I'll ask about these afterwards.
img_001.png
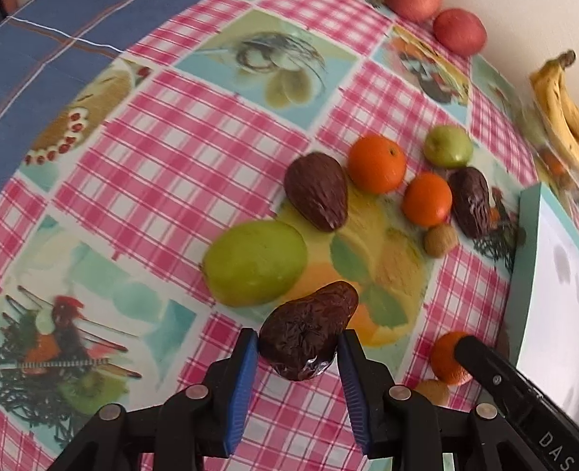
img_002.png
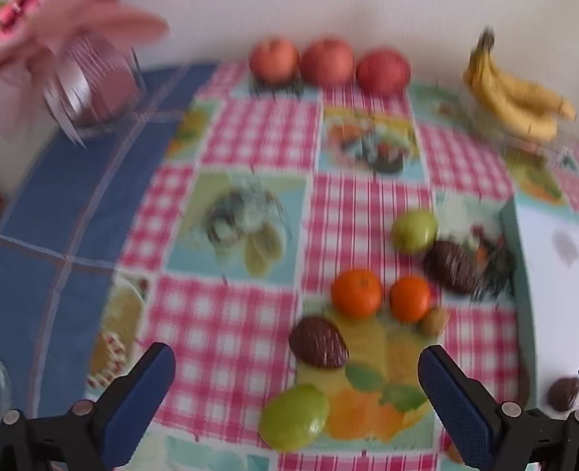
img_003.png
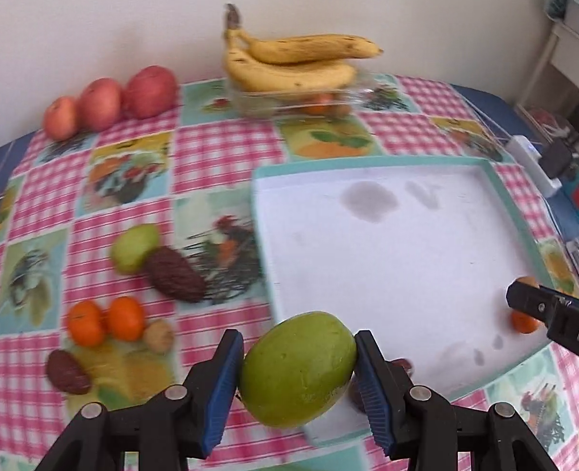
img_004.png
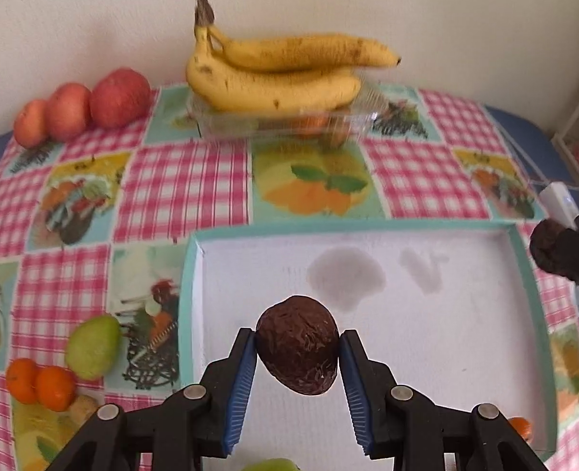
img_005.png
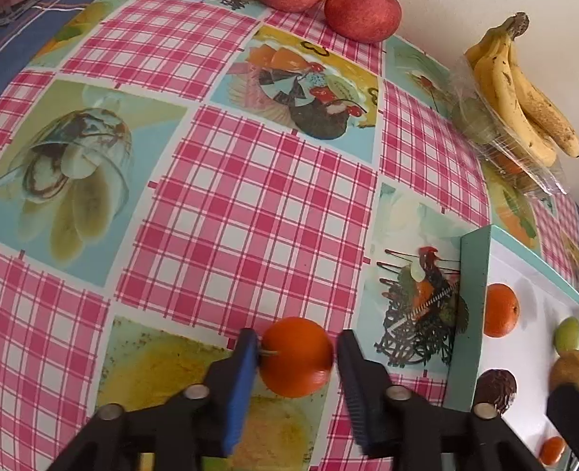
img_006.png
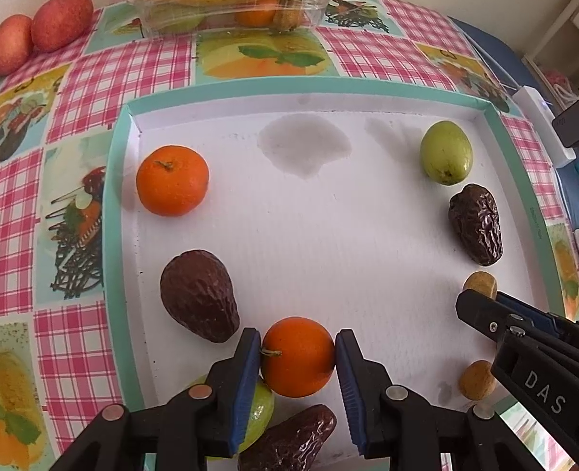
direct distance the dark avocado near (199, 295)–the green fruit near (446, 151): 16.6 cm
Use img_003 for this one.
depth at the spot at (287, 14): 35.8 cm
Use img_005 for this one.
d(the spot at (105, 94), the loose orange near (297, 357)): 18.9 cm
